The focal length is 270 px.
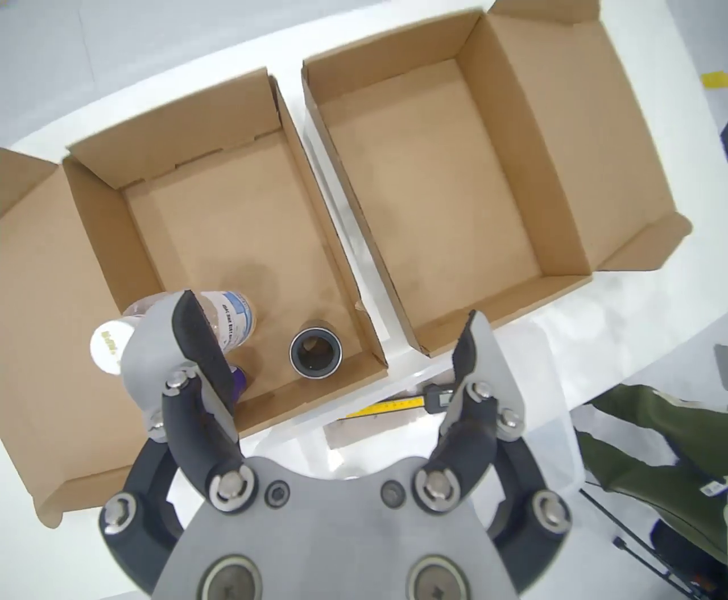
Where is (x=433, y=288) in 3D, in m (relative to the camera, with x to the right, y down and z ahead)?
(0.112, -0.019, 0.342)

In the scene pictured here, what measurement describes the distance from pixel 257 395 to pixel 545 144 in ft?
1.416

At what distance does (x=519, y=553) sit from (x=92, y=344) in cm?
19.6

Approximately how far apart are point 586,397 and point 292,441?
1.375ft

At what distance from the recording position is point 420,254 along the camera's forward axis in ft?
1.108

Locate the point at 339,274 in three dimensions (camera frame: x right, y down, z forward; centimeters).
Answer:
(-0.6, -3.5, 32.9)

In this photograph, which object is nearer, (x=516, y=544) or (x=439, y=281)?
(x=516, y=544)

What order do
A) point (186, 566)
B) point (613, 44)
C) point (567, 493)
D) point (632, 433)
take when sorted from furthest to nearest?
point (632, 433) → point (613, 44) → point (567, 493) → point (186, 566)

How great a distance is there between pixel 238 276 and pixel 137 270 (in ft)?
0.340

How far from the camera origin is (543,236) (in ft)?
1.076

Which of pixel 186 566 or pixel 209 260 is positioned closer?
pixel 186 566

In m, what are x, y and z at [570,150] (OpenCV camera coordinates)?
(0.253, -0.172, 0.287)

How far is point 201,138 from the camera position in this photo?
0.917 ft

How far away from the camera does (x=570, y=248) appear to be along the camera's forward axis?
0.989 feet

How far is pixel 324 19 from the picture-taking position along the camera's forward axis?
31.3 cm

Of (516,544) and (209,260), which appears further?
(209,260)

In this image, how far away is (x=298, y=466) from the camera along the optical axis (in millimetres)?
340

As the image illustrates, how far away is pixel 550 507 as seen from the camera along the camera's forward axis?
0.067m

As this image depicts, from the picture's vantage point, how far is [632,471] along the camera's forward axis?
0.782 m

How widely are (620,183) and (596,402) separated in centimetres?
112.1

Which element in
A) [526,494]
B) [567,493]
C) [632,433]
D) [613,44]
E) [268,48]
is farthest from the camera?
[632,433]

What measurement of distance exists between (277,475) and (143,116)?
321 millimetres

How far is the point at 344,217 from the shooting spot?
12.91 inches
